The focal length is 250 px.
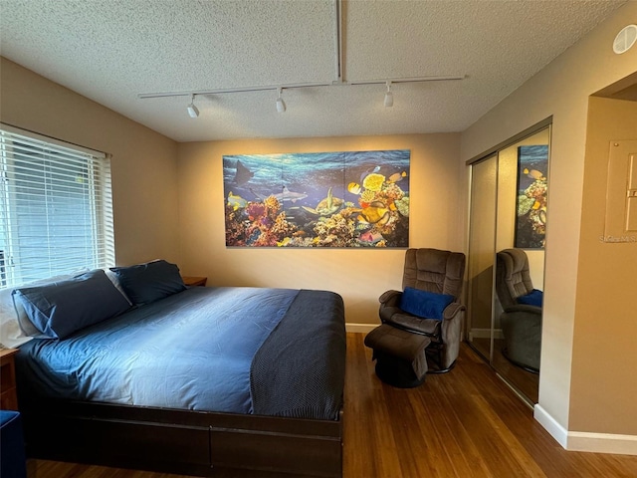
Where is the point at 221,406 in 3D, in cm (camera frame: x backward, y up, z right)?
(-137, -91, -53)

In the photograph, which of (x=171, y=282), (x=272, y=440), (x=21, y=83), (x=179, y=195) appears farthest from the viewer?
(x=179, y=195)

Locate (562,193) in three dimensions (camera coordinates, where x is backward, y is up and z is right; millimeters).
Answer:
(-1677, 300, 1620)

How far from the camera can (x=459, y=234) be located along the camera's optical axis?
10.5 ft

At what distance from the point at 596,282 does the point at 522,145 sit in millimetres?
1202

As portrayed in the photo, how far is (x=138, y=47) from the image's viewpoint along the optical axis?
164 cm

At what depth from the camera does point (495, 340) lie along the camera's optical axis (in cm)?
250

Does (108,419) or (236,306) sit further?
(236,306)

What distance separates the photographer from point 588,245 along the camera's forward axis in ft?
5.05

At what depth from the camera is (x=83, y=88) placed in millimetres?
2117

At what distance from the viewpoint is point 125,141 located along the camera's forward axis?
2.69 m

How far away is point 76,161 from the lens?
2.27 m

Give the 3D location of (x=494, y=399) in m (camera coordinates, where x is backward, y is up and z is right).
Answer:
(-2.08, -1.32, 1.45)

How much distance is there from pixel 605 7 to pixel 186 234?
4.22 meters

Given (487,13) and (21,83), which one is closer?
(487,13)

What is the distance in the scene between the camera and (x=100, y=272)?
6.99 feet

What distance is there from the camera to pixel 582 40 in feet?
5.01

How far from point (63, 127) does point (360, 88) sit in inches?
98.7

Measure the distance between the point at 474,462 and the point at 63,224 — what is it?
351 centimetres

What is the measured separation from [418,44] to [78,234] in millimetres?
3121

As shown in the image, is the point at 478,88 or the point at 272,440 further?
the point at 478,88

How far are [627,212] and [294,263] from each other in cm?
295

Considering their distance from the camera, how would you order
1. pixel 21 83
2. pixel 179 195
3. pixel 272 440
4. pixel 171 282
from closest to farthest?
pixel 272 440
pixel 21 83
pixel 171 282
pixel 179 195
